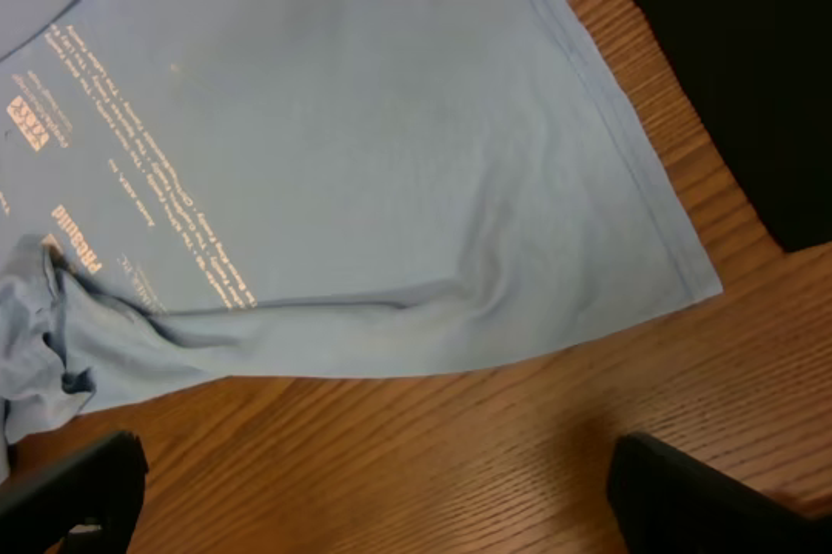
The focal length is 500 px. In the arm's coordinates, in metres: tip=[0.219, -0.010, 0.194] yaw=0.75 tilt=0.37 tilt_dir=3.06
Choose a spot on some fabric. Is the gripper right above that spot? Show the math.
Fabric: pixel (338, 186)
Going straight down, the gripper lands at: (466, 282)
Gap right in the image ≈ -0.078 m
Gap up in the image ≈ 0.055 m
Image right, in the arm's axes = (cos(yaw), sin(yaw)) = (cos(0.75), sin(0.75)) = (0.732, 0.682)
Image up, in the arm's axes = (-sin(yaw), cos(yaw)) = (-0.682, 0.732)
Move = gap right * image right + gap up * image up = -0.078 * (0.732, 0.682) + 0.055 * (-0.682, 0.732) = (-0.095, -0.013) m
Target = tip + move = (0.219, -0.010) + (-0.095, -0.013) = (0.124, -0.023) m
Length of the move = sqrt((-0.095)^2 + (-0.013)^2) = 0.096 m
Lined up (within 0.02 m)? 0.096 >= 0.02, so no
